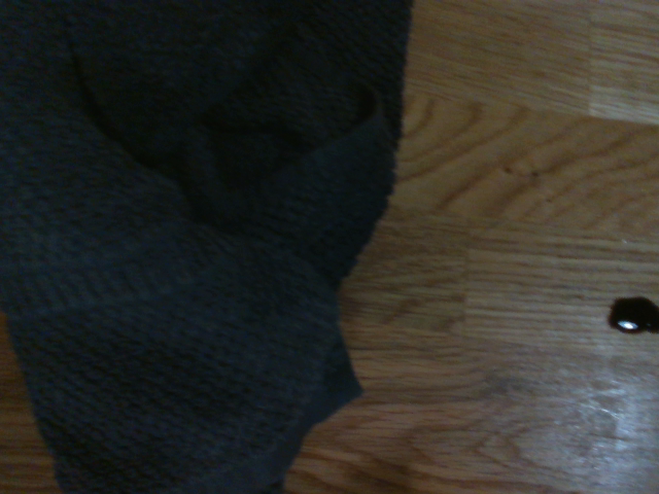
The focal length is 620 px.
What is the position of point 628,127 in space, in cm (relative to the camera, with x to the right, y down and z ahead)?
(12.2, -4.7, 25.8)

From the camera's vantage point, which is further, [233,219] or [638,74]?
[638,74]

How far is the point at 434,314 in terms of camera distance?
24.2 cm

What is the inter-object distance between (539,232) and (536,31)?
0.088 m

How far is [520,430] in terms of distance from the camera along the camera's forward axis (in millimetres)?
232

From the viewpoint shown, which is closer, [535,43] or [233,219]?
[233,219]

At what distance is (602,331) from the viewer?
9.44 inches

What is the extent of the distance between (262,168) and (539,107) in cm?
11.8

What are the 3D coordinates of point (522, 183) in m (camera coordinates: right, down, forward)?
(0.077, -0.023, 0.252)

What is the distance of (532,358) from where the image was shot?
0.238 metres

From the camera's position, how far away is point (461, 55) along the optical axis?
0.264 m

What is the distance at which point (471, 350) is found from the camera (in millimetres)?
239

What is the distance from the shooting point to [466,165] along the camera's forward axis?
9.99 inches

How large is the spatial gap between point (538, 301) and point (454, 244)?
0.125 feet

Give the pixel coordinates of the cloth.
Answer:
(184, 258)

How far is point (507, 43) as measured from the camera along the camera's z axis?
266mm
